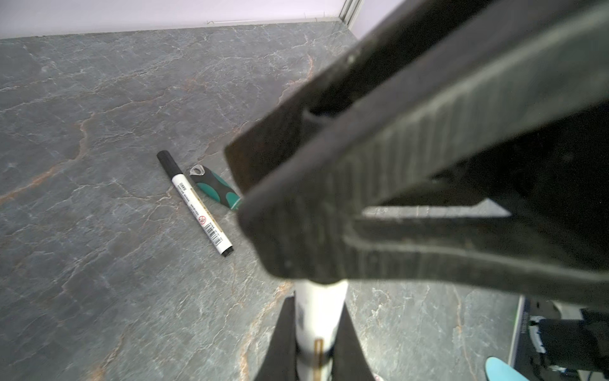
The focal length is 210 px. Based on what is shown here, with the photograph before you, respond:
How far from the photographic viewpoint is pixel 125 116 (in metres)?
0.264

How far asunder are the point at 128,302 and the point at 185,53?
332 mm

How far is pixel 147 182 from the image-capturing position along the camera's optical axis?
0.789 ft

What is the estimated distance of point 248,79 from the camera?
14.32 inches

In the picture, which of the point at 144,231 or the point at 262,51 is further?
the point at 262,51

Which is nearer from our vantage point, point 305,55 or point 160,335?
point 160,335

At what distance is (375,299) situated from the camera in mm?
272

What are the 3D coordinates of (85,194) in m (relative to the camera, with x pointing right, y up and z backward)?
(-0.224, -0.007, -0.216)

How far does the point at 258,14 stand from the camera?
0.453 meters

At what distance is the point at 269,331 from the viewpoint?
21.9cm

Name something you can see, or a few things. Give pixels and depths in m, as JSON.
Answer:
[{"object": "white pen", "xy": [320, 320], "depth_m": 0.057}]

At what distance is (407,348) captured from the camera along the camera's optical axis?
10.24 inches

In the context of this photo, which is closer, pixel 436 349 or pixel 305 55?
pixel 436 349

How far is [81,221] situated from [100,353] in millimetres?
112

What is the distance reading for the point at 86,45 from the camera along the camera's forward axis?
0.287 meters

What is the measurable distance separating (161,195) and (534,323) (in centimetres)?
57.4

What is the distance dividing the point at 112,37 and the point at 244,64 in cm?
18.3

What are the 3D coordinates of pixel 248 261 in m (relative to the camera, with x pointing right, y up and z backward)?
(-0.066, -0.078, -0.241)
